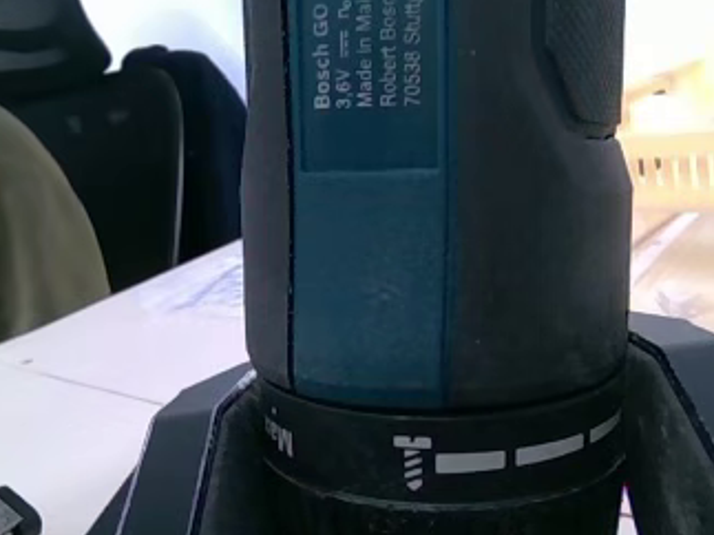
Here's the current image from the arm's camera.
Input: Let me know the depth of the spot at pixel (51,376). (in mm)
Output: Approx. 609 millimetres
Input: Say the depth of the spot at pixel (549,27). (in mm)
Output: Approx. 70 millimetres
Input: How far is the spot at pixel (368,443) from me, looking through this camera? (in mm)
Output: Approx. 72 millimetres
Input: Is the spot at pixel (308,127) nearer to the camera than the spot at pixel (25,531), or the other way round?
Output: The spot at pixel (308,127)
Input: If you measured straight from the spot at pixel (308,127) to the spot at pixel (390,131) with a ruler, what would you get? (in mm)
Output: Approx. 7 millimetres
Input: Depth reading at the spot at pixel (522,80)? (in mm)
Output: Approx. 69 millimetres
